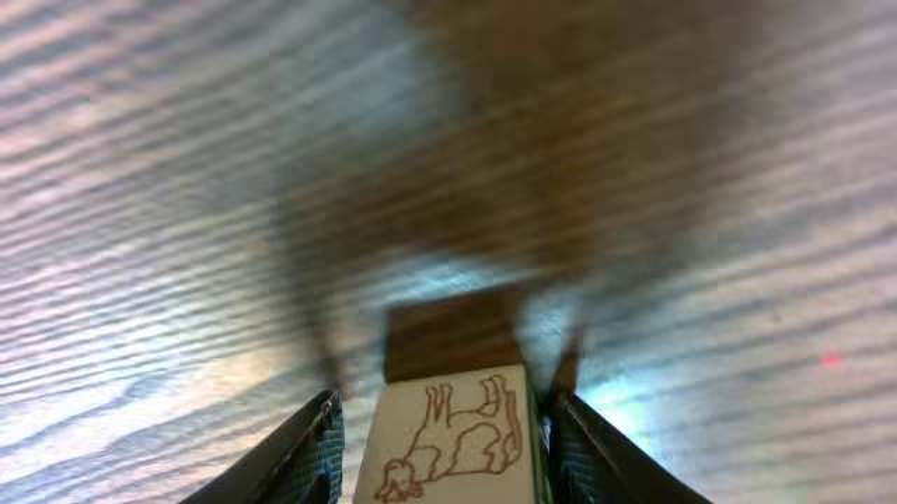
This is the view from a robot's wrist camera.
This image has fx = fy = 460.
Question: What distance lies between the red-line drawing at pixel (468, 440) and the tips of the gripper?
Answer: About 0.017 m from the red-line drawing at pixel (468, 440).

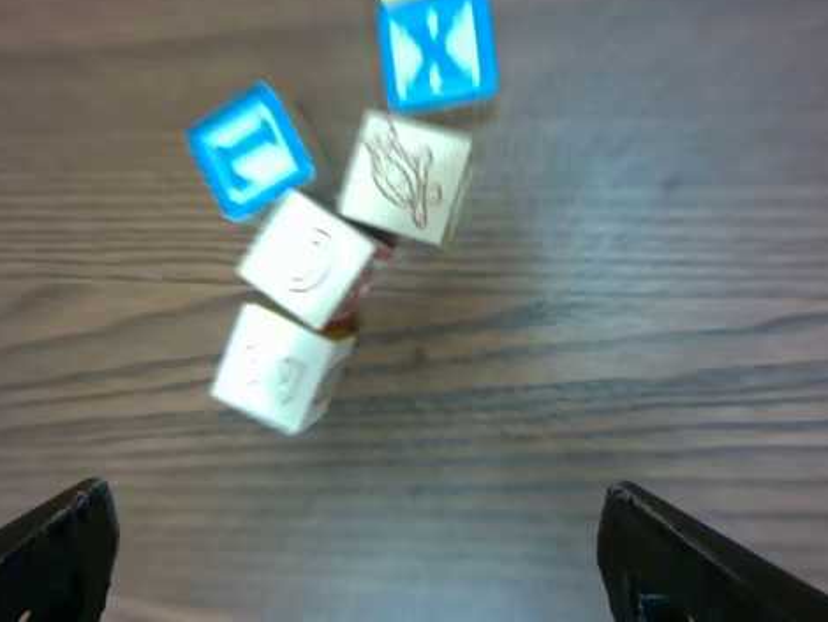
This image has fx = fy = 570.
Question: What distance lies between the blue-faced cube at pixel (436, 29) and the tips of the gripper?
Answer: About 0.124 m from the blue-faced cube at pixel (436, 29).

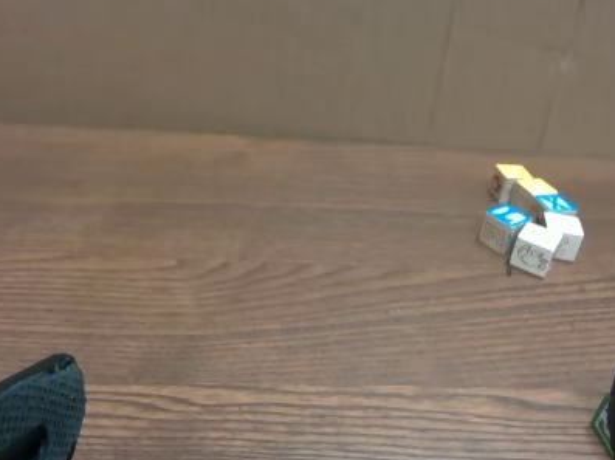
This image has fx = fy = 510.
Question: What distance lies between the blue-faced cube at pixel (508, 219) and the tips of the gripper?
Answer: About 0.364 m from the blue-faced cube at pixel (508, 219).

